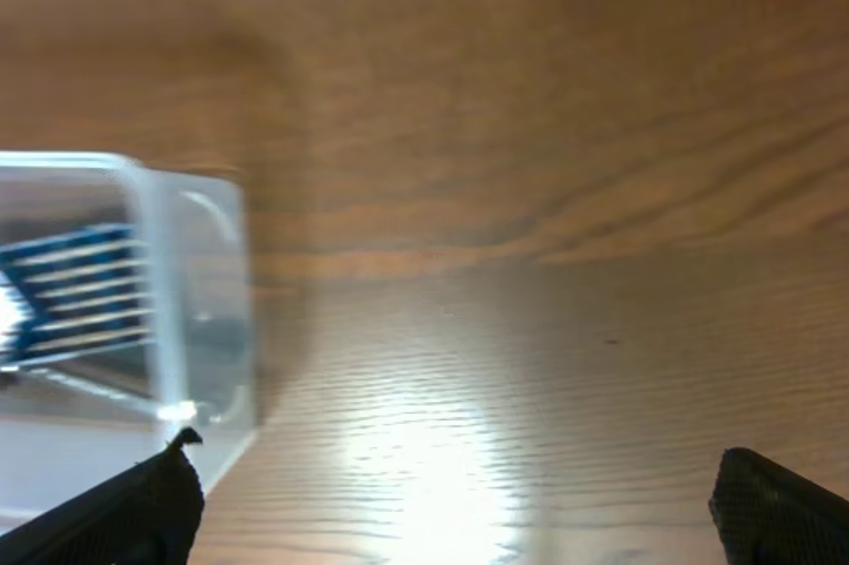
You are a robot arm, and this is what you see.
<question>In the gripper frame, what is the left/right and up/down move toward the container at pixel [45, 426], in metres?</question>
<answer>It's 0.278 m left and 0.160 m down.</answer>
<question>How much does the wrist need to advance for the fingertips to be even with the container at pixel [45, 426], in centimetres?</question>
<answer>22.0 cm from the fingertips.</answer>
